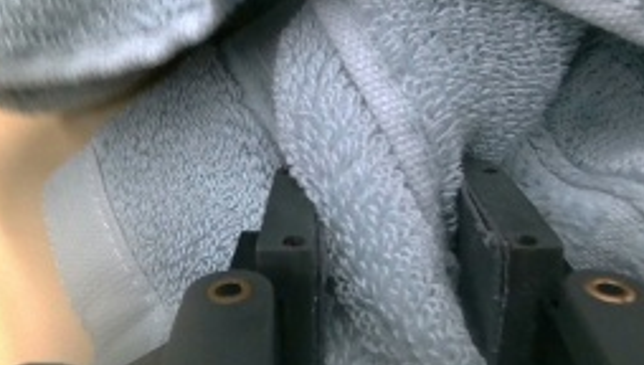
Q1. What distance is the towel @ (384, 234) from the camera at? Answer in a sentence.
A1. The z-distance from the camera to the towel @ (384, 234) is 84 millimeters.

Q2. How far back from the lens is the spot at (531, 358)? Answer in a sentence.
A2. The z-distance from the camera to the spot at (531, 358) is 77 millimeters.

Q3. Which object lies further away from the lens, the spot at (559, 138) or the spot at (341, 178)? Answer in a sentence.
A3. Between the spot at (559, 138) and the spot at (341, 178), the one lying at greater depth is the spot at (559, 138).

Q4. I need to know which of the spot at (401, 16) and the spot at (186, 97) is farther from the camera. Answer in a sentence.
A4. Of the spot at (401, 16) and the spot at (186, 97), the more remote from the camera is the spot at (186, 97).

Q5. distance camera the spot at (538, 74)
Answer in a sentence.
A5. The distance from the camera to the spot at (538, 74) is 94 millimeters.

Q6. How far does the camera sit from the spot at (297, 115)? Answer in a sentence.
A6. The distance from the camera to the spot at (297, 115) comes out to 94 millimeters.

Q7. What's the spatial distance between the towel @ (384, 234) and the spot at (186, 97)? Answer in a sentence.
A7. A straight line from the towel @ (384, 234) to the spot at (186, 97) would be 70 millimeters long.

